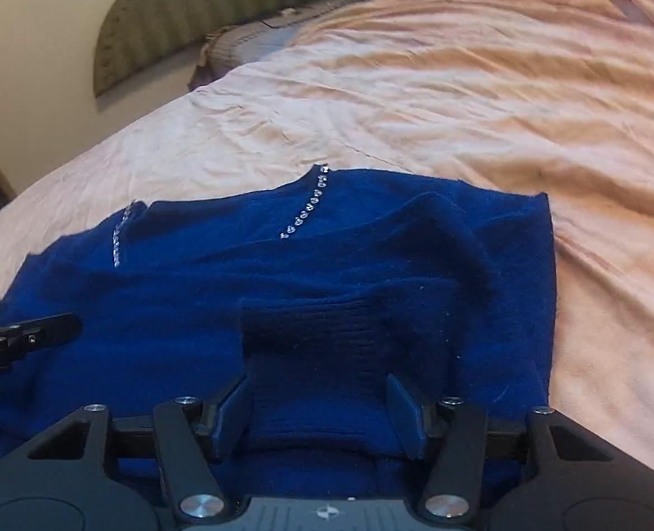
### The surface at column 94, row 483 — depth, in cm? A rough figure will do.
5 centimeters

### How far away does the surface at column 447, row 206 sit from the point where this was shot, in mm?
184 millimeters

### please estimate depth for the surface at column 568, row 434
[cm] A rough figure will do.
7 centimeters

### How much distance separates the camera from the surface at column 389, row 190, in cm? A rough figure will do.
24 centimeters

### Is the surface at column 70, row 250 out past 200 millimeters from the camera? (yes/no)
yes

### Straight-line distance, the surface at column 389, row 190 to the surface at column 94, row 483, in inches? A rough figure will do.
9 inches

